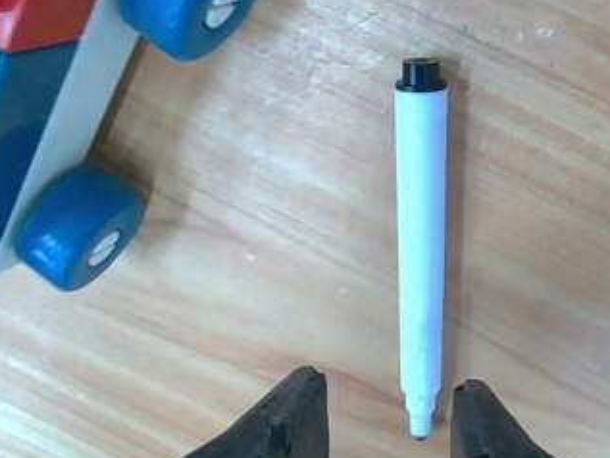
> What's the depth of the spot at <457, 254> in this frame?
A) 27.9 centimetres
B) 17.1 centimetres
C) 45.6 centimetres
B) 17.1 centimetres
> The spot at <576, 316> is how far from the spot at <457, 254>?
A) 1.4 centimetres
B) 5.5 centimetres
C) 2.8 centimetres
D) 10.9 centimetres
C) 2.8 centimetres
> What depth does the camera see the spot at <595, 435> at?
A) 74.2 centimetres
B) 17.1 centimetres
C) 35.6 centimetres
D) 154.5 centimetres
B) 17.1 centimetres
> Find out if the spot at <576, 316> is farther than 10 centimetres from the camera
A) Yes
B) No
A) Yes
